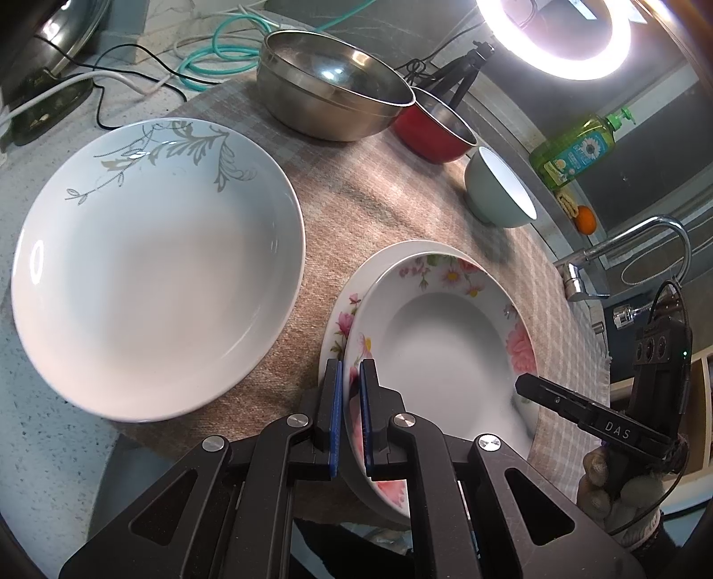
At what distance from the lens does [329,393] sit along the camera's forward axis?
0.09 metres

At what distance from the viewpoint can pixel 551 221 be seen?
485 millimetres

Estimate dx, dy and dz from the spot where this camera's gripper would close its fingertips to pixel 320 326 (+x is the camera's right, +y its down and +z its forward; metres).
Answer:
(-0.019, -0.017, 0.034)

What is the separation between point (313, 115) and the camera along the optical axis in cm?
16.8

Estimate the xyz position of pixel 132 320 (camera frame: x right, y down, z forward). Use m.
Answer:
(-0.117, 0.013, 0.111)

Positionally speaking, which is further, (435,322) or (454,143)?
(454,143)

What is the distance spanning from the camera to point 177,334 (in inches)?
4.81

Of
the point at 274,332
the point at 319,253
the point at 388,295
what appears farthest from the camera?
the point at 319,253

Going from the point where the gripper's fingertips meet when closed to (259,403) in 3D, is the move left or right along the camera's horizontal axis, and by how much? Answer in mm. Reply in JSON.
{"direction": "left", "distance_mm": 50}

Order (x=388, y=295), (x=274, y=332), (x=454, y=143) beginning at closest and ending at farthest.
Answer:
(x=274, y=332) < (x=388, y=295) < (x=454, y=143)

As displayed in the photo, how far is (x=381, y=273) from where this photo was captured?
0.16m

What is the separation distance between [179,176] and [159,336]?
0.10 meters

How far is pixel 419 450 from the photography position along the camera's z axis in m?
0.06

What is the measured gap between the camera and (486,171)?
24.6 centimetres

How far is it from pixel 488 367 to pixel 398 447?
15.8 centimetres

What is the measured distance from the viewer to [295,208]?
14.6 centimetres

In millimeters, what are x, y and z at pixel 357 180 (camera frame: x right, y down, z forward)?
(5, -98, 217)

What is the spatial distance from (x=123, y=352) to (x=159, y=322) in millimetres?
27

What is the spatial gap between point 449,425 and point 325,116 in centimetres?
23.8

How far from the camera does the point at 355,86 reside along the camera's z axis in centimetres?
21.8

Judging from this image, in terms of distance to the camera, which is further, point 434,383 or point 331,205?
point 331,205

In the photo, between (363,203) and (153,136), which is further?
(363,203)

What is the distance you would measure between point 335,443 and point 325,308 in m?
0.10

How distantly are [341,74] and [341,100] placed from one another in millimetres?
110

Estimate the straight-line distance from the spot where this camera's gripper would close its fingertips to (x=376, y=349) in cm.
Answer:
2.6

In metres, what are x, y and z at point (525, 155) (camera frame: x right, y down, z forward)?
(0.374, -0.302, 0.445)

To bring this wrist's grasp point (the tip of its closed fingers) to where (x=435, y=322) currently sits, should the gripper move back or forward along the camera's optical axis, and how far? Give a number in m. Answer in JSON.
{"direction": "forward", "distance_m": 0.056}
